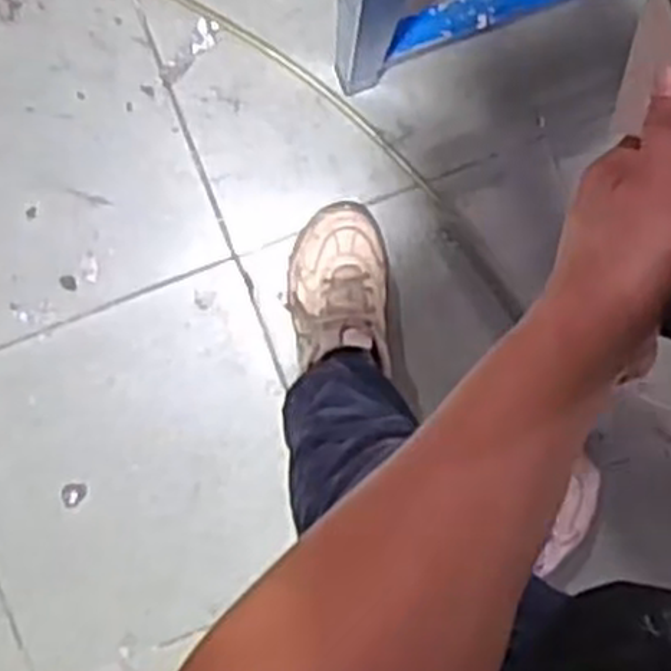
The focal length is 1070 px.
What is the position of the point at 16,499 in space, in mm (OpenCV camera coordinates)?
(-369, 185, 1308)

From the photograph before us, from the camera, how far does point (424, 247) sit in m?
1.283

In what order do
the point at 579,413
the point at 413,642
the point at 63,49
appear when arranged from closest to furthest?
the point at 413,642 < the point at 579,413 < the point at 63,49

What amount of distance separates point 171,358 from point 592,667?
847 mm

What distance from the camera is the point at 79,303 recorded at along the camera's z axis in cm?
127.7

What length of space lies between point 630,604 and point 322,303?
0.690 meters

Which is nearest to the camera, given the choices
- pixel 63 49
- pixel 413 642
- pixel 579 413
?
pixel 413 642

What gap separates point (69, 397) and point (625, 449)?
0.659m

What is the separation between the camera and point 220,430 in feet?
4.296

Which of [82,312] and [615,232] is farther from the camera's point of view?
[82,312]

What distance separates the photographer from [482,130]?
4.149 feet

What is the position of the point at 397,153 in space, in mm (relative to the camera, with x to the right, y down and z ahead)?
(74, -219, 1265)

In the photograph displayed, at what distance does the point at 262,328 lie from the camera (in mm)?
1298

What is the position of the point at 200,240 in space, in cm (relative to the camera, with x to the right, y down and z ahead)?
(-15.9, -11.5, 128.1)

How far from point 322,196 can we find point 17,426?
443 mm

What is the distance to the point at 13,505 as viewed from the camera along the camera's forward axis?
1309 mm

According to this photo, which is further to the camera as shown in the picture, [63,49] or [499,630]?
[63,49]

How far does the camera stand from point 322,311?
3.950 feet

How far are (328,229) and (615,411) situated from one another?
1.332 ft

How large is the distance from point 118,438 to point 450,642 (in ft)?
3.163

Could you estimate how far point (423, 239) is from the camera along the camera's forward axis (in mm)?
1281

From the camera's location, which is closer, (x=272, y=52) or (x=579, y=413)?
(x=579, y=413)

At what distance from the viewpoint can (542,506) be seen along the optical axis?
1.388 feet
